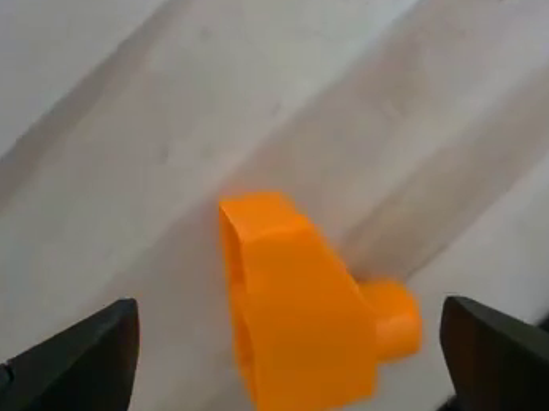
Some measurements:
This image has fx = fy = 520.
[request] Straight-line distance, gripper fingertips to the orange brick? Reply in plain English.
[reply] Distance is 1.3 inches.
